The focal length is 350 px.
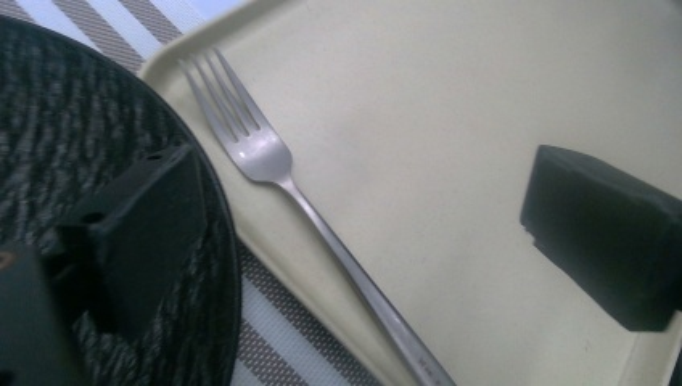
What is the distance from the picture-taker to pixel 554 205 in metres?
0.081

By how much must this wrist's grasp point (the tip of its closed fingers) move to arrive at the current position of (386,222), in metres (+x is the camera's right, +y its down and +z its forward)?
(0.016, 0.018, 0.055)

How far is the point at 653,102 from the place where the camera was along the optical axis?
246 millimetres

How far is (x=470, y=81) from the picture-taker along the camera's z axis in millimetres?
202

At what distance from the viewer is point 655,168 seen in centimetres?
22.5

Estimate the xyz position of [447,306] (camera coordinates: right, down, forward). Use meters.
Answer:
(0.049, 0.052, 0.159)

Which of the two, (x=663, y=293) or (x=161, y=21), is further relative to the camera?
(x=161, y=21)

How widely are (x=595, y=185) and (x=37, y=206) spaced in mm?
167

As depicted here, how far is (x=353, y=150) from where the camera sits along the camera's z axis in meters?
0.169

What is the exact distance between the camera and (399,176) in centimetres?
17.1

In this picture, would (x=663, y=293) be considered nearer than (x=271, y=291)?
Yes

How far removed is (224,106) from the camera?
159 mm

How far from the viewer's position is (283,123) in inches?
6.48

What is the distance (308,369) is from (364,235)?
59 millimetres

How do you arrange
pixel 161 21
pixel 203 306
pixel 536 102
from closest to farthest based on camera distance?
1. pixel 203 306
2. pixel 161 21
3. pixel 536 102

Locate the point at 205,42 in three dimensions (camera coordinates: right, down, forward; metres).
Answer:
(-0.064, -0.071, 0.164)

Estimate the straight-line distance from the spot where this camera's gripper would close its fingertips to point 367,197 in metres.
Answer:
0.057

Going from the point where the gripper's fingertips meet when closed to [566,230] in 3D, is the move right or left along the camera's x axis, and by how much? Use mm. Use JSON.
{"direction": "right", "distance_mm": 47}

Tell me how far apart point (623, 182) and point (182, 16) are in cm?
18.9

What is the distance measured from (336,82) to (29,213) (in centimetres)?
13.7

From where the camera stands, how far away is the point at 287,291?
5.79 inches

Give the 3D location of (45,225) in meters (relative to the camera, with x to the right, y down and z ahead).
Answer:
(-0.103, 0.011, 0.121)

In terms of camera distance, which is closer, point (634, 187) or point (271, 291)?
point (634, 187)

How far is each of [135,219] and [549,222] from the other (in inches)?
3.55

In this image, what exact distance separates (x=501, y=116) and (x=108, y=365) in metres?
0.214

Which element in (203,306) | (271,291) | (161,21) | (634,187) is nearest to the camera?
(634,187)

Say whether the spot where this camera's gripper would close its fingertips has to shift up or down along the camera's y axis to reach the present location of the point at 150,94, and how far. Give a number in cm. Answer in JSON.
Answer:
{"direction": "up", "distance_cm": 3.4}
